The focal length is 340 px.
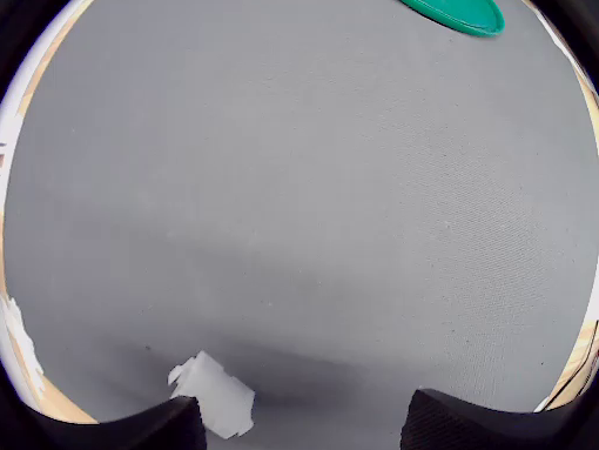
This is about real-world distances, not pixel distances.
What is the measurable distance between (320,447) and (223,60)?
0.15 m

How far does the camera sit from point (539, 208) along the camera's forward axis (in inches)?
3.97

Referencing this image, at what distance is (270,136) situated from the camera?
0.10 m

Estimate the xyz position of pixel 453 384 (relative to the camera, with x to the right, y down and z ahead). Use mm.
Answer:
(63, 65, 103)

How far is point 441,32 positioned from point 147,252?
0.14 meters

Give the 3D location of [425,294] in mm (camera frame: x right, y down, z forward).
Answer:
(42, 23, 101)

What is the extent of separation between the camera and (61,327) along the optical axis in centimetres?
9.9

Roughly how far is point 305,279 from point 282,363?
3.0 cm

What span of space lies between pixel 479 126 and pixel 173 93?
11.0 centimetres

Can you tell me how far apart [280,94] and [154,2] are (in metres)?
0.09

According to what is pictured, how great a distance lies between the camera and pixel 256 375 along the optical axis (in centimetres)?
10.1

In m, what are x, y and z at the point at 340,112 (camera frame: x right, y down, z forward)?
(0.012, -0.035, 0.098)

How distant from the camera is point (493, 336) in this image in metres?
0.10

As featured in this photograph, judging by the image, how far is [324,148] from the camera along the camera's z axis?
9.8cm

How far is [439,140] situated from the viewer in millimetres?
99

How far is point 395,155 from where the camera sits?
0.10 meters

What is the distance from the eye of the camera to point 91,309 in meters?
0.10

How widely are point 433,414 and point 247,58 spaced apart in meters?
0.12
